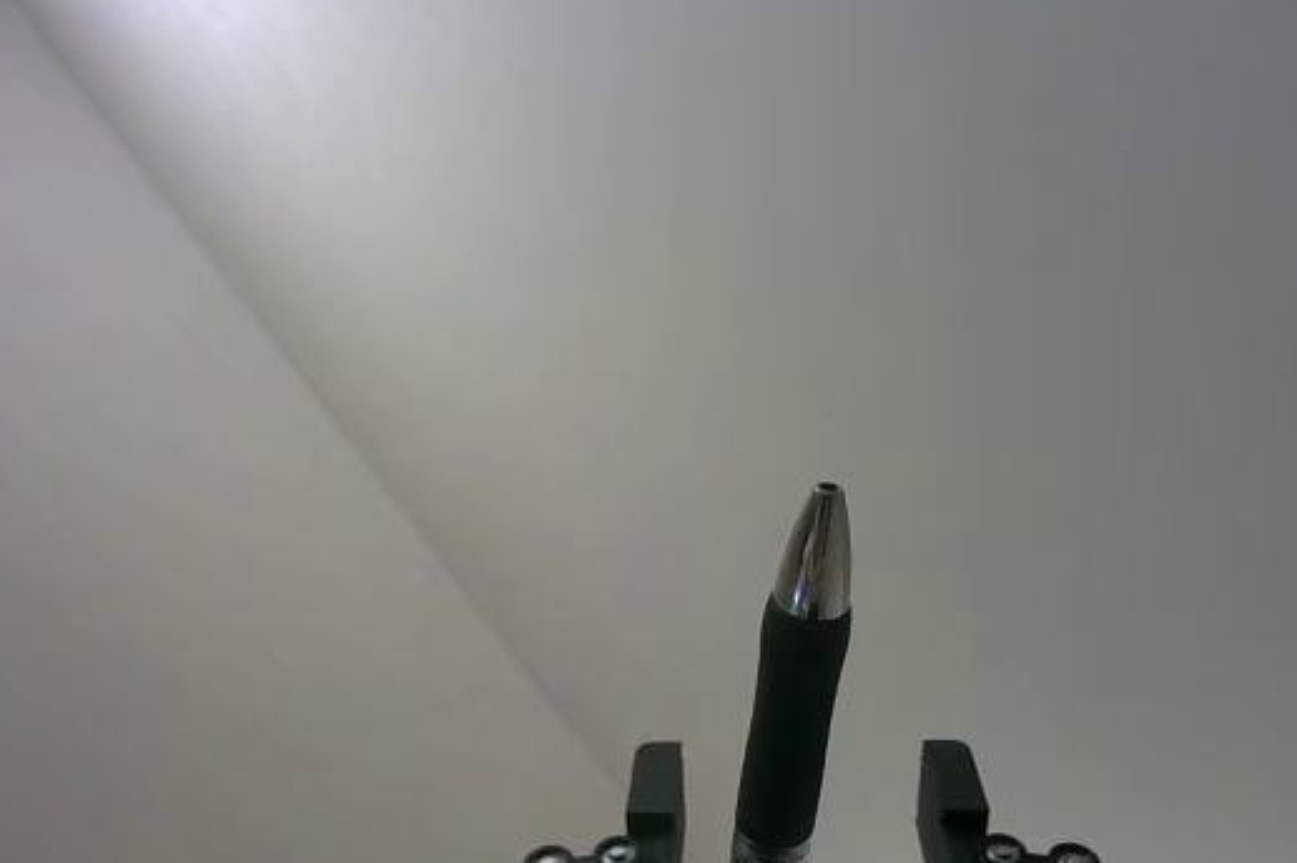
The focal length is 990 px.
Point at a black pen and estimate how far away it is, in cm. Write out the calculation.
Location: (811, 603)
Edges: (750, 729), (827, 739)
Size in the image = sqrt((827 - 750)**2 + (739 - 729)**2) = 78 px
Actual size ~ 1.1 cm
Distance from the camera = focal length * actual size / size in the image = 990 * 1.1 / 78 = 14.0 cm
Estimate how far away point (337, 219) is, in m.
0.68
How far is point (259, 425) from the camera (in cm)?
88.0
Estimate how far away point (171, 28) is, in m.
0.69
